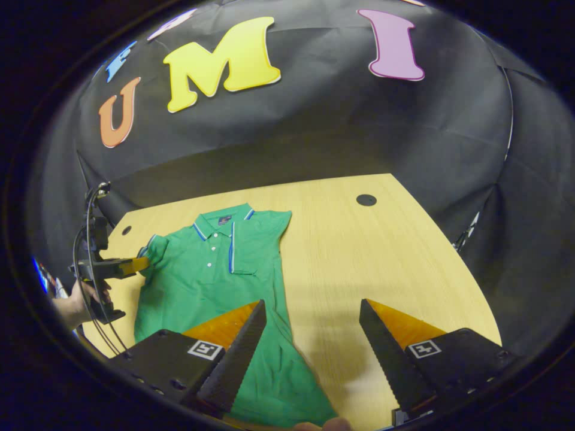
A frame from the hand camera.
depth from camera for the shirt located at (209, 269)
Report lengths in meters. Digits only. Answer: 0.350
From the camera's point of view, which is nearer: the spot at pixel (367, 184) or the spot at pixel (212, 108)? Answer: spot at pixel (212, 108)
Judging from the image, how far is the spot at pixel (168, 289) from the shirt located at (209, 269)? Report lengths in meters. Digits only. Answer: 0.110
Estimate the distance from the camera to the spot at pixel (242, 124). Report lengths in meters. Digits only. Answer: 0.433
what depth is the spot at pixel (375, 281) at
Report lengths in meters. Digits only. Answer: 0.275
